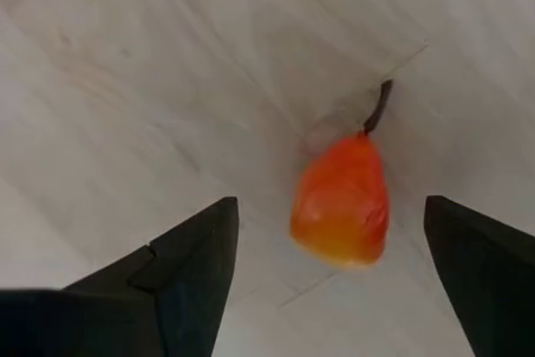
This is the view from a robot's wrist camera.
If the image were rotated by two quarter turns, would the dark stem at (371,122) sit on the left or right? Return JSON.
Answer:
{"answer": "left"}
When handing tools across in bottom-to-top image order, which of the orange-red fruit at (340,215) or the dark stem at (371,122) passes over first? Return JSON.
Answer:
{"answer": "the orange-red fruit"}
